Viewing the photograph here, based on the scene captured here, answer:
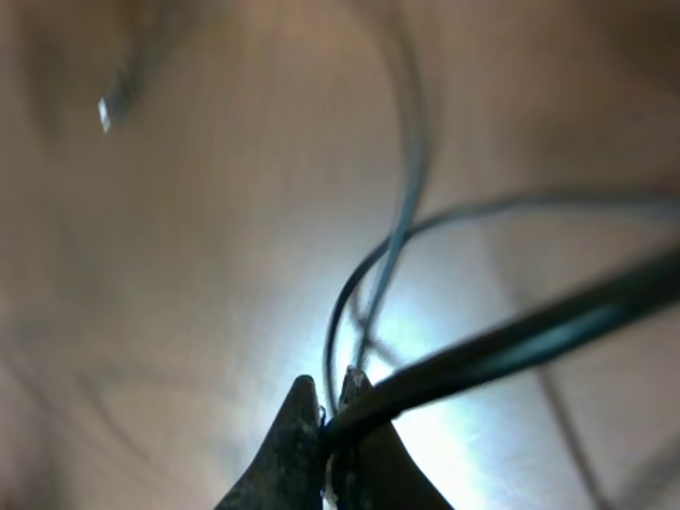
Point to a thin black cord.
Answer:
(550,329)

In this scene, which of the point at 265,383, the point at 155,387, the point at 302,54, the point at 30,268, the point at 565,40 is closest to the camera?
the point at 565,40

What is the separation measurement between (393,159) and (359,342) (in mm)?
94

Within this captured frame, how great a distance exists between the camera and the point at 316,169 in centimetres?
23.8

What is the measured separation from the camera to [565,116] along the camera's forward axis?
200 mm

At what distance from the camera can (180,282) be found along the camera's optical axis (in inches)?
10.76

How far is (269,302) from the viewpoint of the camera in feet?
0.836

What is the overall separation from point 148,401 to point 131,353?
0.108 feet

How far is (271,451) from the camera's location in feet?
0.228

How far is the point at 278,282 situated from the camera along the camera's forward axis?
252mm

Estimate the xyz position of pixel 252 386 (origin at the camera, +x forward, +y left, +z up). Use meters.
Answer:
(0.264, 0.051, -0.076)

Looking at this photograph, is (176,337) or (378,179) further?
(176,337)

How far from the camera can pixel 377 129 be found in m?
0.226

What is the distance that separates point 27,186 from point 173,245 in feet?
0.426

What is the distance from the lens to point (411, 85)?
219 mm

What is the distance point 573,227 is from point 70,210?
29.7 cm

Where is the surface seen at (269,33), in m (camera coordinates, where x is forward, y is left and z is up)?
(0.239, 0.037, 0.117)

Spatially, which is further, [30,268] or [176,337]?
[30,268]
